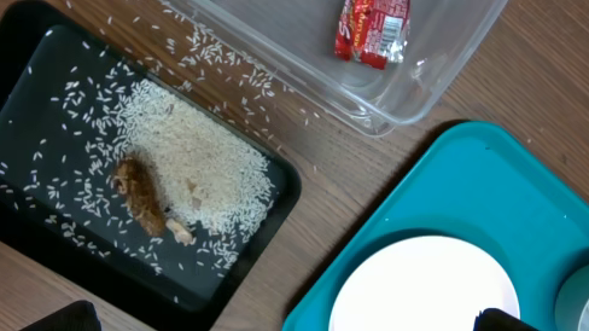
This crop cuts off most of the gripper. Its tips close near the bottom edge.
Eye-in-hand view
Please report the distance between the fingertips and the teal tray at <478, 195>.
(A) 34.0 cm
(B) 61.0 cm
(A) 34.0 cm
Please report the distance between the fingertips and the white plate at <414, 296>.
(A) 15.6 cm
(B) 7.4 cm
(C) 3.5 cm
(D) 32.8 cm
(D) 32.8 cm
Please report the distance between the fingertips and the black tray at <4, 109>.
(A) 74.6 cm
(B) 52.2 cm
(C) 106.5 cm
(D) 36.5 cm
(D) 36.5 cm
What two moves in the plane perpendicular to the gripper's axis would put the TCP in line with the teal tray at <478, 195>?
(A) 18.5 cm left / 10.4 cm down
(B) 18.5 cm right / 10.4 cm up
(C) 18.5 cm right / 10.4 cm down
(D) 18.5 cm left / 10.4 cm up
(C) 18.5 cm right / 10.4 cm down
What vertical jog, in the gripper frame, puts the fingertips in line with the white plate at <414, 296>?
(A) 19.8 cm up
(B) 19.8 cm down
(B) 19.8 cm down
